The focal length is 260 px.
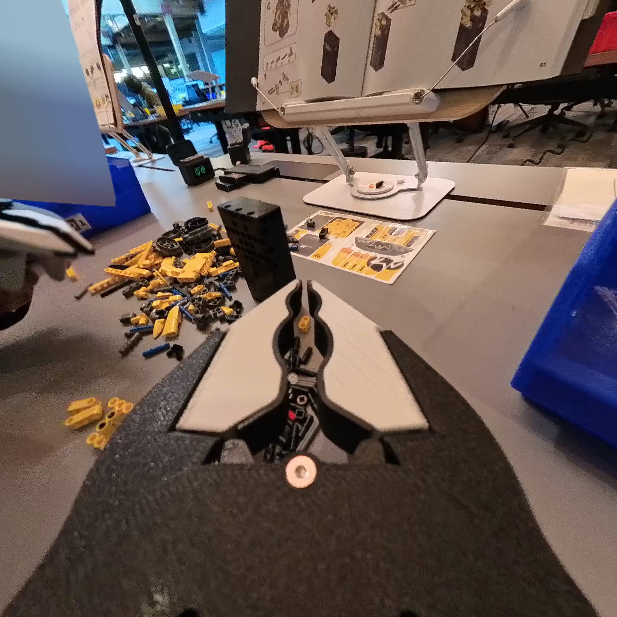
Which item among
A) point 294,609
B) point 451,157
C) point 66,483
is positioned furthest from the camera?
point 451,157

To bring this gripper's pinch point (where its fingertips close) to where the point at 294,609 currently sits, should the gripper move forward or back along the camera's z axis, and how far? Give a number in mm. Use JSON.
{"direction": "back", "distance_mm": 116}

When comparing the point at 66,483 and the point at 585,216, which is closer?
the point at 66,483

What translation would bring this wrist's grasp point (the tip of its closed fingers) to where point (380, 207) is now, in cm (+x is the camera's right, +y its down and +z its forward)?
(11.4, -14.6, 25.6)

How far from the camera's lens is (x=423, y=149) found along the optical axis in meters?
0.372

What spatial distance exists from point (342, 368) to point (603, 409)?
131 mm

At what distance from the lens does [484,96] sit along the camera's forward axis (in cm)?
25.0

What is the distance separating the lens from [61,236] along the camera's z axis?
22.0cm

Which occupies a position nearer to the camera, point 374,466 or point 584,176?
point 374,466

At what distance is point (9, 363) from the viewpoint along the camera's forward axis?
27.1cm

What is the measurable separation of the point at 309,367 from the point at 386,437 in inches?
5.80

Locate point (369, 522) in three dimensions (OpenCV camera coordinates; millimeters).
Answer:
(11, 37, 45)

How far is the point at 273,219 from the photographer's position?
200mm

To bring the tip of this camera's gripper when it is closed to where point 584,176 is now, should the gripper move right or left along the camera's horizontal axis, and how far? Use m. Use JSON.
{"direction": "right", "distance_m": 0.411}

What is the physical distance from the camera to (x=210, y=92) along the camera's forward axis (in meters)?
4.617

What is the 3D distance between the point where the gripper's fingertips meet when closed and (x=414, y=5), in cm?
31.1

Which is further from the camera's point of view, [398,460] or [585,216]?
[585,216]

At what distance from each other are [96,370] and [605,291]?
18.02 inches

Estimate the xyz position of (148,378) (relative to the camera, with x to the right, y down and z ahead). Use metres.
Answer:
(-0.141, 0.062, 0.228)

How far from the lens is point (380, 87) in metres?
0.287

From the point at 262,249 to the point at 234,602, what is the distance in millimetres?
197

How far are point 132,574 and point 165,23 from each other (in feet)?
25.474

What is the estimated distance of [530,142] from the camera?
262.3cm

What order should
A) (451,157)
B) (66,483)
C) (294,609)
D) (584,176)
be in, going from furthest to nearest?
(451,157) → (584,176) → (66,483) → (294,609)

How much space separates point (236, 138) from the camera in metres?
3.229

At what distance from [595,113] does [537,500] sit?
15.837 feet

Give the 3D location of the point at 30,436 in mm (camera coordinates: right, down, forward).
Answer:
(-218, 100, 203)
